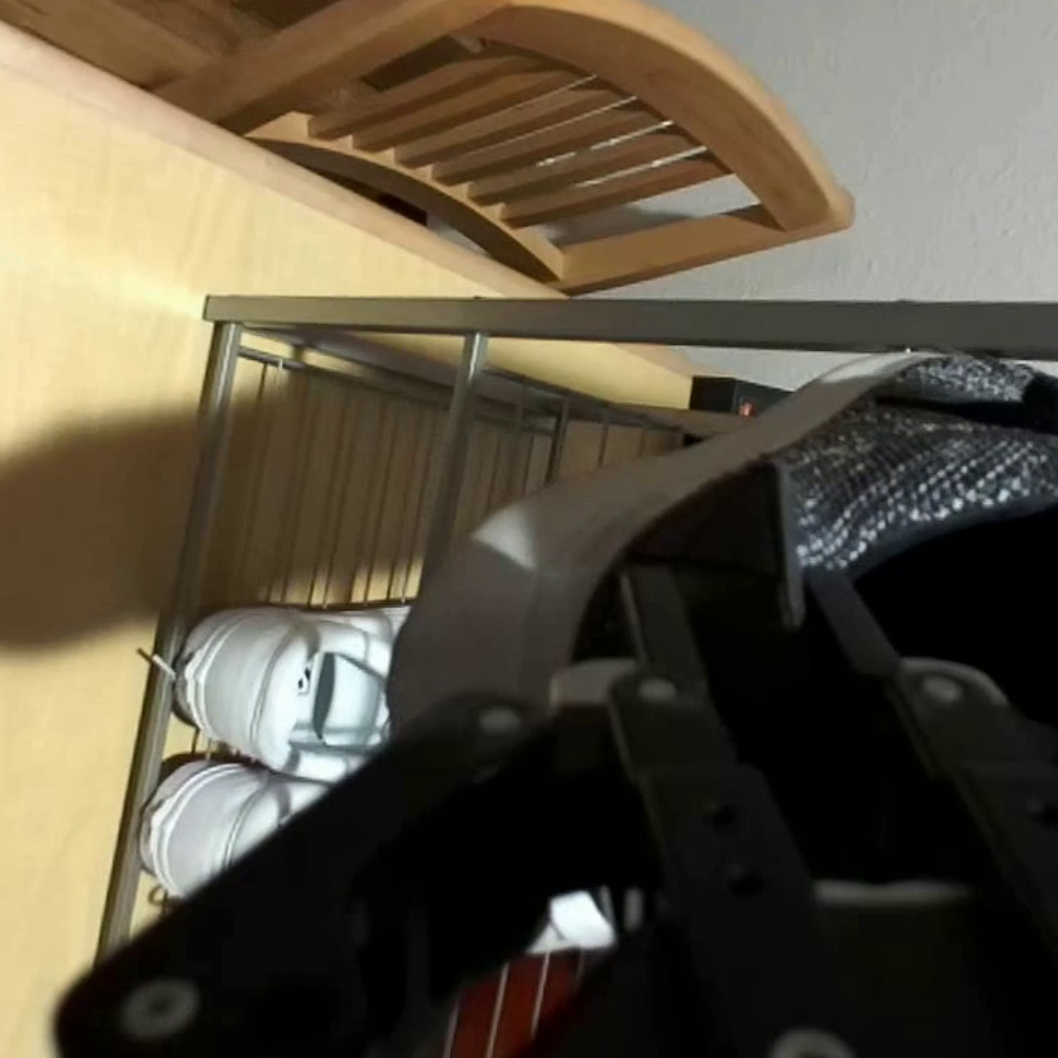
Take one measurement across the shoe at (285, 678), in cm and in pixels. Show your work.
Real size ≈ 9.0 cm
Opposite edges: (270, 766), (297, 610)
Size in the image = √((297 - 270)² + (766 - 610)²) = 158 px
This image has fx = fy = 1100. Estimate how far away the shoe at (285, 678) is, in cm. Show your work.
Distance from the camera = focal length × real size / size in the image = 1100 × 9.0 / 158 = 62.7 cm
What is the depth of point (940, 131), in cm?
107.0
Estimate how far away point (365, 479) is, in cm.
73.8
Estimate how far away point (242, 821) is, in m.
0.591
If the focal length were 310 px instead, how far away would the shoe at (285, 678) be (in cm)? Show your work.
Distance from the camera = focal length × real size / size in the image = 310 × 9.0 / 158 = 17.7 cm
